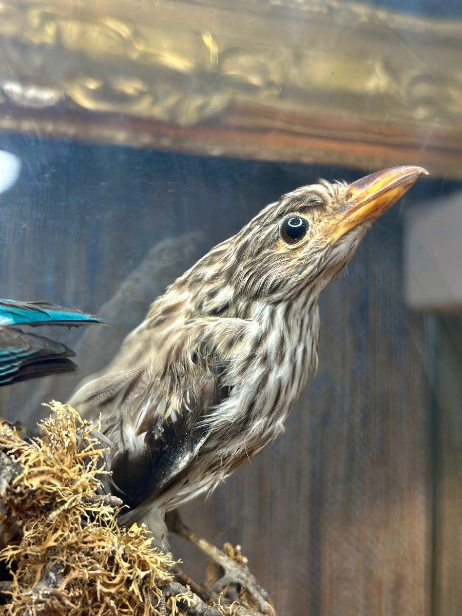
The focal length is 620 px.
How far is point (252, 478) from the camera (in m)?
0.181
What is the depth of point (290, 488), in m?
0.183
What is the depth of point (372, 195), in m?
0.145
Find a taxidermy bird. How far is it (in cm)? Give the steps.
Location: (230, 348)
Opposite edges: (122, 520), (405, 166)
Span in the image = sqrt((405 - 122)^2 + (520 - 166)^2) = 453 px
Real span: about 10.8 cm
Distance = focal length * real span / span in the image = 620 * 10.8 / 453 = 14.8 cm
